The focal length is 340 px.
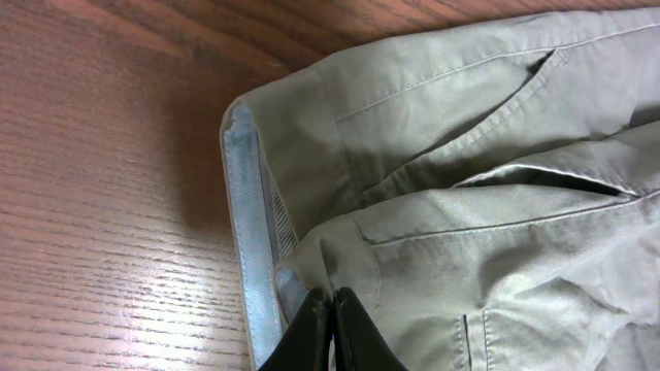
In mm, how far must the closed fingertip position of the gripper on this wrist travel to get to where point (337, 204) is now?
64

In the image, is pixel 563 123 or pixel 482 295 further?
pixel 563 123

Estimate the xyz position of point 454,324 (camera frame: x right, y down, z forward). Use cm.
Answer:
(6.1, 7.0, 16.8)

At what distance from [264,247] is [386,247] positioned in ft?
0.183

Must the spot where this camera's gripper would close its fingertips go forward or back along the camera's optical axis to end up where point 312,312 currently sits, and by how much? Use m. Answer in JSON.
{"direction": "back", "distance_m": 0.021}

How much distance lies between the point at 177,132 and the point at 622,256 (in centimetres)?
27.2

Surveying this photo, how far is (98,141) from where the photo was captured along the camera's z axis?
0.138 m

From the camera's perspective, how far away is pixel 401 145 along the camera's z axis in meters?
0.166

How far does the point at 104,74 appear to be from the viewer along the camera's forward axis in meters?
0.137

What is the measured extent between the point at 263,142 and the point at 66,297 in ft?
0.345

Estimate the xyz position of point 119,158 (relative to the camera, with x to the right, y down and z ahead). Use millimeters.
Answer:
(-91, -12, 141)

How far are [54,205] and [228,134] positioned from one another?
0.247 feet

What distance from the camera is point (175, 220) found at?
15.0 cm

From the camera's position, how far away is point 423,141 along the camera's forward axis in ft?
0.558

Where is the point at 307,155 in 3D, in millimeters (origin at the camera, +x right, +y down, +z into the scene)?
(-11, -13, 146)

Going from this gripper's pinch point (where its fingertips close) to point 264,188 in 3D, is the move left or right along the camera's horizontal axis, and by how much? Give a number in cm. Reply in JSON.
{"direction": "left", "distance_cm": 3.0}

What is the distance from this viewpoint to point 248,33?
6.02 inches

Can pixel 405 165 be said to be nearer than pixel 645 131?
Yes

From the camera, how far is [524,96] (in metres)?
0.179

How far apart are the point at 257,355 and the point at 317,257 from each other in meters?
0.067

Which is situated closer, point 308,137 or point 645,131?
point 308,137

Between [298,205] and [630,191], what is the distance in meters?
0.165

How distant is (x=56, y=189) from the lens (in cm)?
13.5

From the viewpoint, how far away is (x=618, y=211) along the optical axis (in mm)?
165

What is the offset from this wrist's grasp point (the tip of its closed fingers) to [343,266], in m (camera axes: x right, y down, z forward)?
(0.006, 0.000, 0.044)
